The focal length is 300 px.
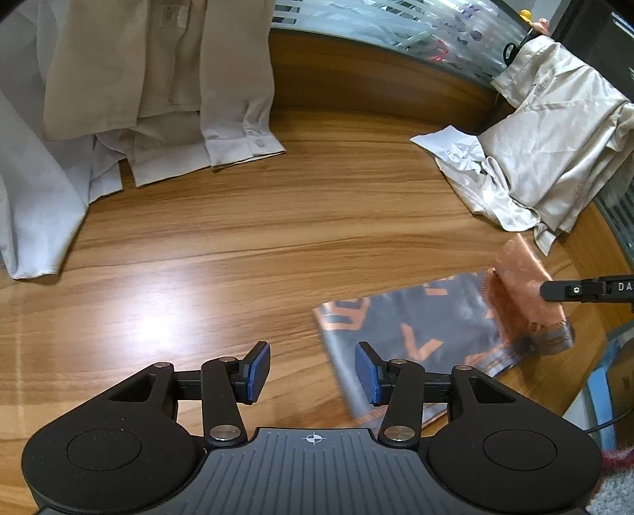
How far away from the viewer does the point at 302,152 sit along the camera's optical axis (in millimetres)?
373

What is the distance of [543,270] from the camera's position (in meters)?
0.24

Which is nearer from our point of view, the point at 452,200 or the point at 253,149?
the point at 253,149

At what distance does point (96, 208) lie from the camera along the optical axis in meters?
0.25

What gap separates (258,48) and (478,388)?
0.40 m

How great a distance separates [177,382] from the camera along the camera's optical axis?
0.09m

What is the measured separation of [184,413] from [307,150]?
0.34 metres

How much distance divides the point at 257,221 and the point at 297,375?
0.16 m

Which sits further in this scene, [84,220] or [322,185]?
[322,185]

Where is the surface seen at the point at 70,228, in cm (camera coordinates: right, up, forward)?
(-24.3, 4.5, 21.8)

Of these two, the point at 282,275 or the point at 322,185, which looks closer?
the point at 282,275

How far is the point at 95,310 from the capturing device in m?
0.20

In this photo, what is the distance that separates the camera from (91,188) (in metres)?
0.26

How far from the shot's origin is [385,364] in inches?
4.29

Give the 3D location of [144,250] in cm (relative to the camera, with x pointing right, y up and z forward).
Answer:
(-15.9, 2.2, 24.4)

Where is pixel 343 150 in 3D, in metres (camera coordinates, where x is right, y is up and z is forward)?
(0.040, 0.177, 0.400)

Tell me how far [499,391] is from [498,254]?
0.910ft

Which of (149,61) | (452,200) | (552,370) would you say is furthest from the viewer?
(452,200)

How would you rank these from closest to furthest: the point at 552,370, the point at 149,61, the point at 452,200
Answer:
the point at 149,61
the point at 552,370
the point at 452,200

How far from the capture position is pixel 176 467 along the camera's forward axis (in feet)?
0.14

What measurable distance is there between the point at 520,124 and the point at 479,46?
0.616 ft

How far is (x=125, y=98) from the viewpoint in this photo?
0.24 meters

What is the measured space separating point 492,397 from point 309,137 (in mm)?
406
